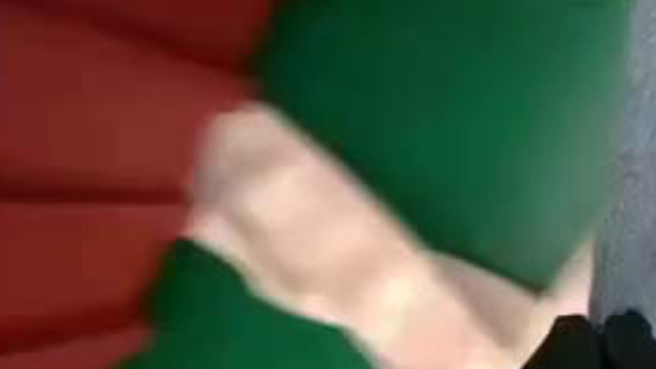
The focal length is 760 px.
Question: Say the depth of the surface at (x=451, y=82).
(A) 9.3cm (B) 2.7cm (C) 5.0cm (D) 17.3cm
Answer: D

Question: Please tell me whether the surface at (x=180, y=258) or the surface at (x=528, y=321) is farther from the camera.
(A) the surface at (x=528, y=321) (B) the surface at (x=180, y=258)
Answer: B

Question: how far between the surface at (x=563, y=307) and the surface at (x=528, y=321)
Answer: 0.9cm

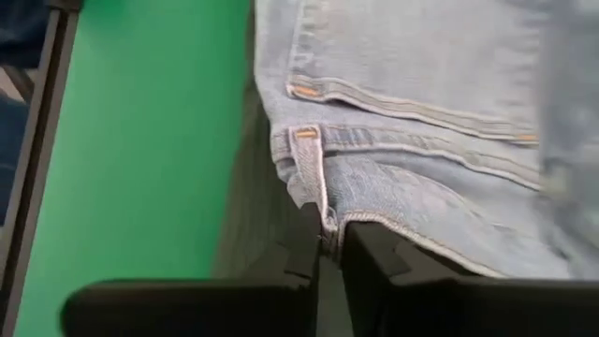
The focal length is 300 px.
Question: Say the depth of the surface at (x=200, y=152).
(A) 10.9cm (B) 15.5cm (C) 22.0cm (D) 7.7cm
Answer: C

Question: Please tell me whether the surface at (x=144, y=319) or the surface at (x=180, y=166) is farther from the camera.
(A) the surface at (x=144, y=319) (B) the surface at (x=180, y=166)
Answer: B

Question: how far between the surface at (x=200, y=152) and the surface at (x=171, y=68)
(A) 3.9cm (B) 6.8cm (C) 2.3cm (D) 1.3cm
Answer: B

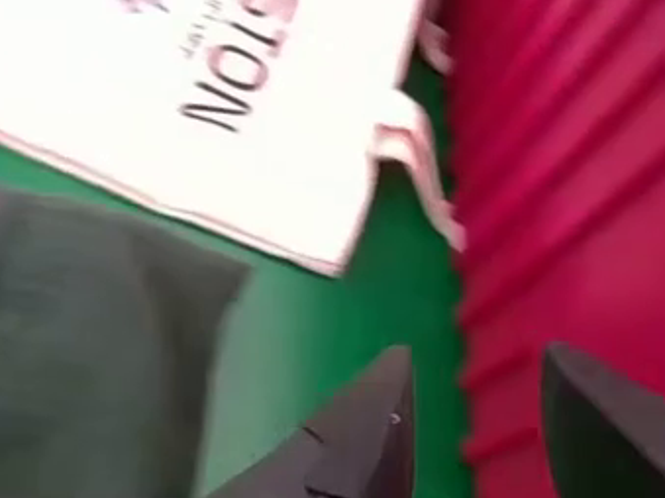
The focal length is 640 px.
Question: Say the depth of the surface at (x=465, y=395).
(A) 14.7cm (B) 28.7cm (C) 7.5cm
Answer: B

Question: how far between the surface at (x=77, y=134) and the surface at (x=450, y=320)
(A) 18.5cm (B) 10.3cm (C) 5.7cm (D) 33.3cm
Answer: A

